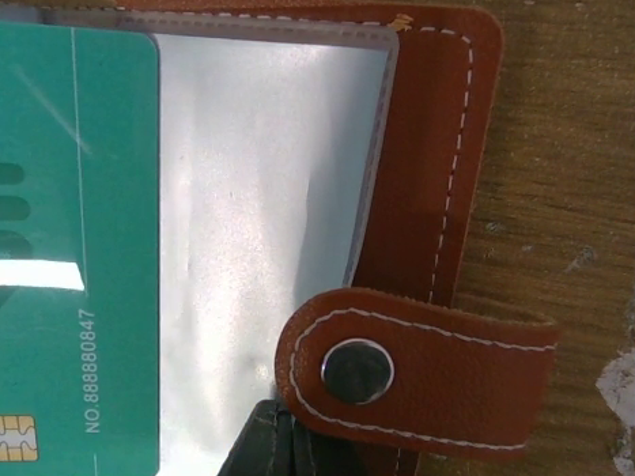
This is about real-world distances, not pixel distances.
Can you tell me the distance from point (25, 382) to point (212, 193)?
52mm

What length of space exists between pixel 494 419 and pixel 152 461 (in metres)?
0.069

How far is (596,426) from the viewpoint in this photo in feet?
0.284

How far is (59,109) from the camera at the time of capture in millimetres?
81

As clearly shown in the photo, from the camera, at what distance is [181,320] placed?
0.094 m

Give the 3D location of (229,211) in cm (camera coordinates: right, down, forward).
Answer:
(-1.4, -0.4, 8.6)

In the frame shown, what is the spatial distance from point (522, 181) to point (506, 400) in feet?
0.105

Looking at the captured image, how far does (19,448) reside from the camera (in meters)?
0.101

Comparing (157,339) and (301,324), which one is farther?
(157,339)

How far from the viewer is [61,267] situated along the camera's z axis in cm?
8.9

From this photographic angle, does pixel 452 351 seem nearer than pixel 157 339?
Yes

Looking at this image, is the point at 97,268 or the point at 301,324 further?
the point at 97,268

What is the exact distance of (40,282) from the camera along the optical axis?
0.090 metres

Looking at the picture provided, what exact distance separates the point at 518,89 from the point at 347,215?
0.031 m

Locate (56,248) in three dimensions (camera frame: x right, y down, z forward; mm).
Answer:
(-44, 2, 88)

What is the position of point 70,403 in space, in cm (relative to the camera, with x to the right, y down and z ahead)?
(-4.7, 3.2, 9.8)

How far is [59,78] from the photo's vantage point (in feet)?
0.261

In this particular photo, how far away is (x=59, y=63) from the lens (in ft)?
0.258

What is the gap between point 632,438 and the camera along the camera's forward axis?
0.086 m

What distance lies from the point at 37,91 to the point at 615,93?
3.33 inches
